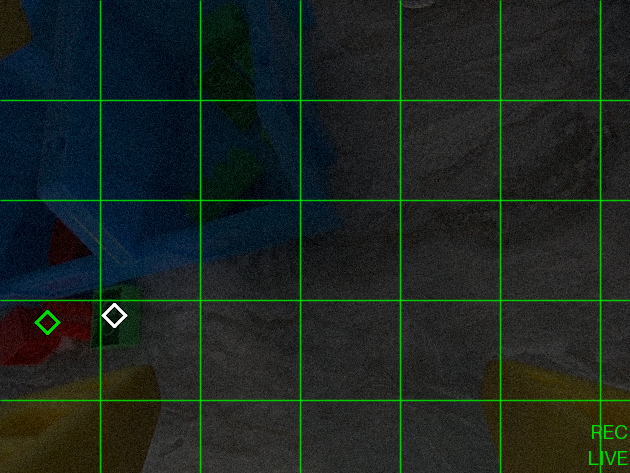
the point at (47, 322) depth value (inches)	12.9
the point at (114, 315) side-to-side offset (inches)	left 6.4
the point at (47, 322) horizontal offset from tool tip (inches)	left 9.1
